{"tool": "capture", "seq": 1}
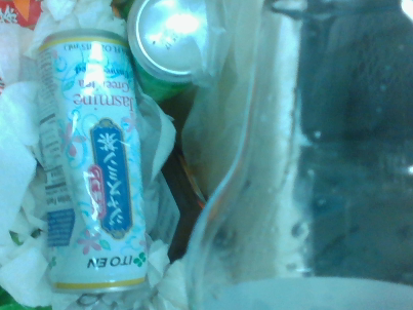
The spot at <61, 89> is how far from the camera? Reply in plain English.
I'd estimate 31.4 centimetres.
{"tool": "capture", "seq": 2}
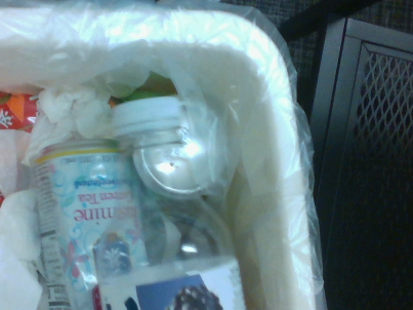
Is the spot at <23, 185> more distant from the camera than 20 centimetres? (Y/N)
Y
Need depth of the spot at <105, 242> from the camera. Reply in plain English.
The spot at <105, 242> sits about 30.6 centimetres away.
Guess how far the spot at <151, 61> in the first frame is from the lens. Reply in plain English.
29.3 centimetres or so.
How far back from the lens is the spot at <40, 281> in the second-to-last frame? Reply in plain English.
The spot at <40, 281> in the second-to-last frame sits about 32.8 centimetres away.
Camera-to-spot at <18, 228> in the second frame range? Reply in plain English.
Around 32.3 centimetres.
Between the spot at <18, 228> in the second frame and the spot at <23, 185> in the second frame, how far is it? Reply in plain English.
Best guess: 2.8 centimetres.
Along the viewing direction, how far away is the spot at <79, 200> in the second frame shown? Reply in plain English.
30.5 centimetres from the camera.
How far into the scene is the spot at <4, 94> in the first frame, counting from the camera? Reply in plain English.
Approximately 32.8 centimetres.
